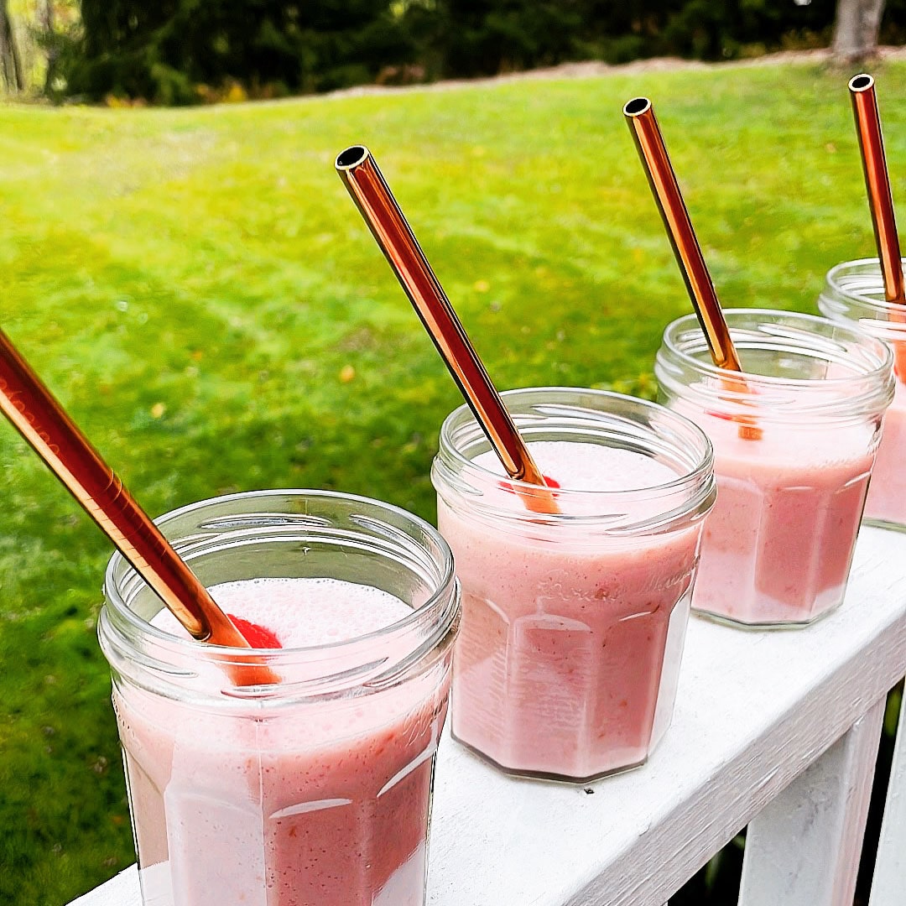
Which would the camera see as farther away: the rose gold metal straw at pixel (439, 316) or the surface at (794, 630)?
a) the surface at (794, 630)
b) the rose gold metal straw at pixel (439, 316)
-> a
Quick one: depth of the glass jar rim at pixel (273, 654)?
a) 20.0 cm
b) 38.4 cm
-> b
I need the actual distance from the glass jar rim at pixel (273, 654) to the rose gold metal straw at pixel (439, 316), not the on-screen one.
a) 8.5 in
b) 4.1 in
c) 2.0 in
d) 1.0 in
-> b
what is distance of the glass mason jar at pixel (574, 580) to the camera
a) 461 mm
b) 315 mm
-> a
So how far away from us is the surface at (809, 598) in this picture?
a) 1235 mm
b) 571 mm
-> b
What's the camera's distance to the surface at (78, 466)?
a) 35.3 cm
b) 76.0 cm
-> a
